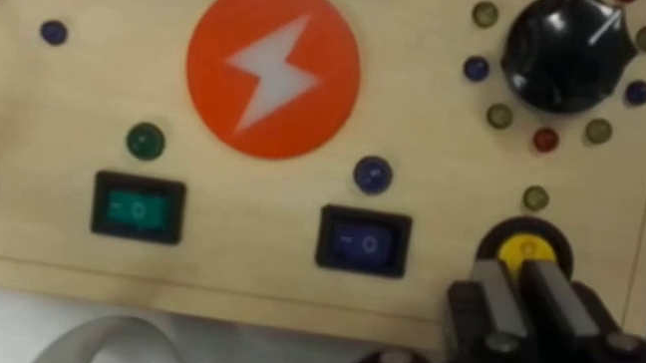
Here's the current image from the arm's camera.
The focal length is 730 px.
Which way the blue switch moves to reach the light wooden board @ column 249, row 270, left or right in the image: left.
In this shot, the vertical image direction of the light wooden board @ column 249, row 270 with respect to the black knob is down.
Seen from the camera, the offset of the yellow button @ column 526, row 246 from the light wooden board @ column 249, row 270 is 6.5 cm right, 0.6 cm up and 0.4 cm back.
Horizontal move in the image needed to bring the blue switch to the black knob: right.
